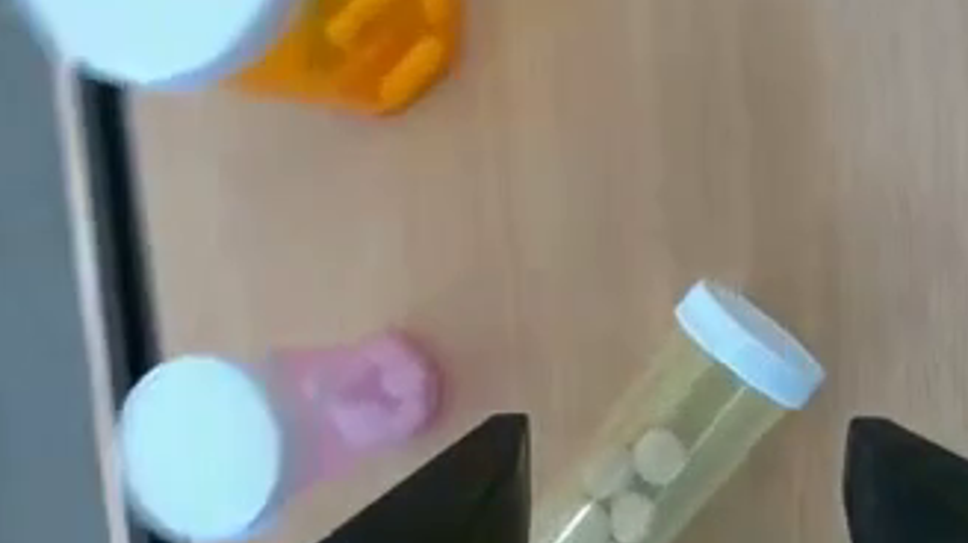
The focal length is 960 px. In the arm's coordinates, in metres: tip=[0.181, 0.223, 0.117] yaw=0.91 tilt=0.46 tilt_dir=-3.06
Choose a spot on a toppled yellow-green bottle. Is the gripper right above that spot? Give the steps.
Toppled yellow-green bottle: pixel (665, 455)
Where the gripper would land: (762, 402)
Error right in the image ≈ -0.022 m
Error up in the image ≈ -0.013 m
Image right, in the arm's axes = (cos(yaw), sin(yaw)) = (cos(0.91), sin(0.91)) = (0.614, 0.790)
Image up, in the arm's axes = (-sin(yaw), cos(yaw)) = (-0.790, 0.614)
Move = error right × image right + error up × image up = -0.022 × (0.614, 0.790) + (-0.013) × (-0.790, 0.614) = (-0.003, -0.025) m
New position = tip + move = (0.181, 0.223) + (-0.003, -0.025) = (0.178, 0.198) m
Length of the move = √((-0.003)² + (-0.025)²) = 0.025 m
Lined up (within 0.02 m)? 0.025 ≥ 0.02, so no
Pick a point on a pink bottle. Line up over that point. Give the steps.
Pink bottle: pixel (270, 423)
Where the gripper would land: (762, 402)
Error right in the image ≈ -0.059 m
Error up in the image ≈ 0.001 m
Image right, in the arm's axes = (cos(yaw), sin(yaw)) = (cos(0.91), sin(0.91)) = (0.614, 0.790)
Image up, in the arm's axes = (-sin(yaw), cos(yaw)) = (-0.790, 0.614)
Move = error right × image right + error up × image up = -0.059 × (0.614, 0.790) + 0.001 × (-0.790, 0.614) = (-0.037, -0.046) m
New position = tip + move = (0.181, 0.223) + (-0.037, -0.046) = (0.144, 0.177) m
Length of the move = √((-0.037)² + (-0.046)²) = 0.059 m
Lined up already (within 0.02 m)? 0.059 ≥ 0.02, so no
